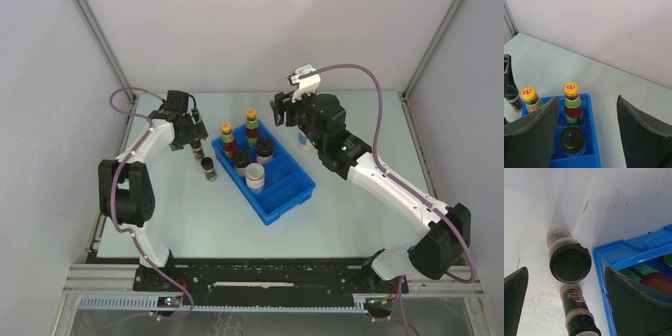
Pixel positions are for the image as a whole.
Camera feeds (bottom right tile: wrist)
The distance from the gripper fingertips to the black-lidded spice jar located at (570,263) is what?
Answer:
1.0 cm
